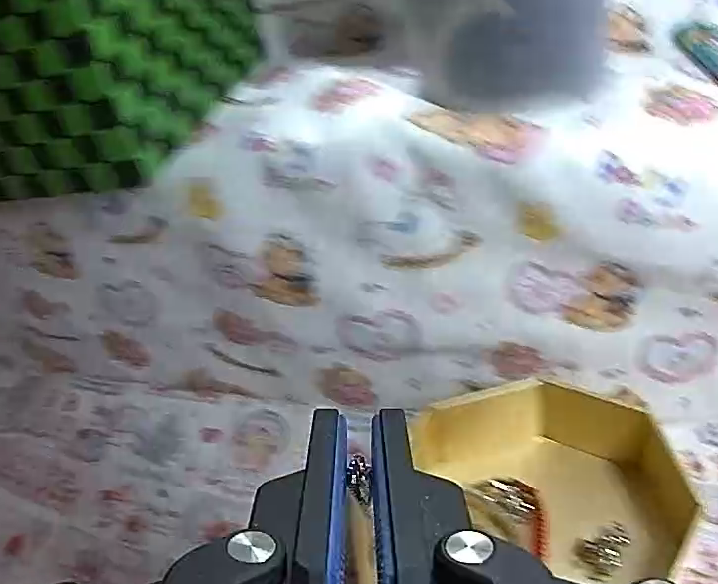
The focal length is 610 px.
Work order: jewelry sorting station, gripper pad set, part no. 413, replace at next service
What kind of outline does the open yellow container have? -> Polygonal, with several straight sides
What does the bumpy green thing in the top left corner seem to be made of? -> Foam, by the look of it
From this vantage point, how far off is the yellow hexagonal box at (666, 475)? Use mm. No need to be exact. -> 204 mm.
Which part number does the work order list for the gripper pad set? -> Part no. 413
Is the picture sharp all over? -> No, much of it looks soft and blurry, especially the printed cloth and the grey thing at the top.
